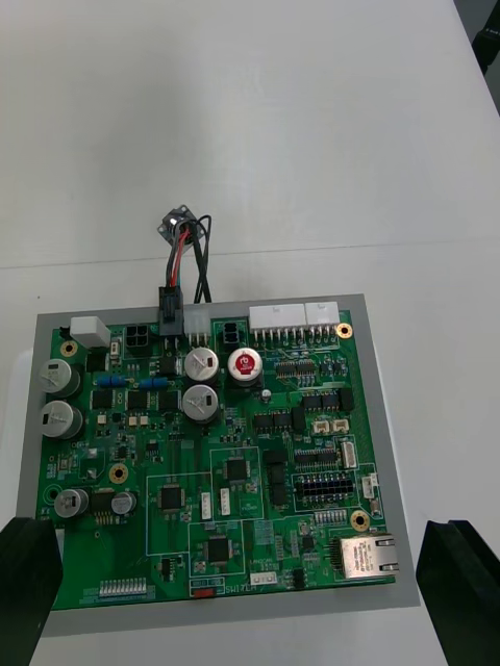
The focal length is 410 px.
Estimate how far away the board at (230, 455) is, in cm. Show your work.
Actual size: about 17.5 cm
Edge pixels: (40, 470), (372, 445)
Size in the image = sqrt((372 - 40)^2 + (470 - 445)^2) = 333 px
Distance = focal length * actual size / size in the image = 410 * 17.5 / 333 = 21.5 cm
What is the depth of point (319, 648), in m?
0.299
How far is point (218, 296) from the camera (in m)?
0.400
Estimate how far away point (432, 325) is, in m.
0.391
